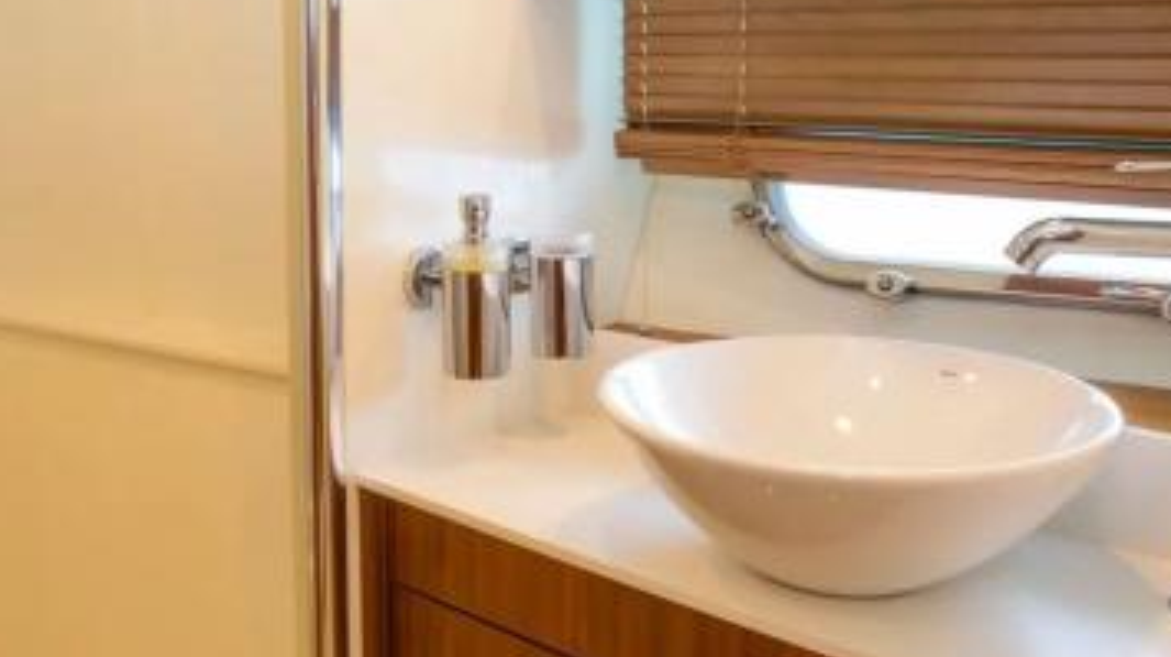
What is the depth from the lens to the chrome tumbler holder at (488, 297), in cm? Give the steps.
Opposite edges: (405, 285), (594, 285)
Real size across the view ≈ 22.7 cm
Size in the image = 594 - 405 = 189 px
Focal length ≈ 1140 px
Depth = focal length · real size / size in the image = 1140 · 22.7 / 189 = 136.9 cm
